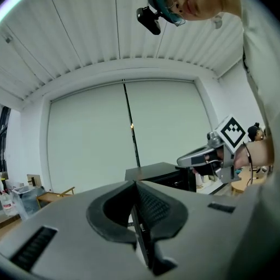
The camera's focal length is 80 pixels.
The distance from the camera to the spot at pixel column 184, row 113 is 157 cm.
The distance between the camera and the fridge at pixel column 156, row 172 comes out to 52 cm.
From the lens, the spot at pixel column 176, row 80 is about 165 cm away.
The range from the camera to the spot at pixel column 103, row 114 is 137 cm.
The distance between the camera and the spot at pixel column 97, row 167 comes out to 124 cm.
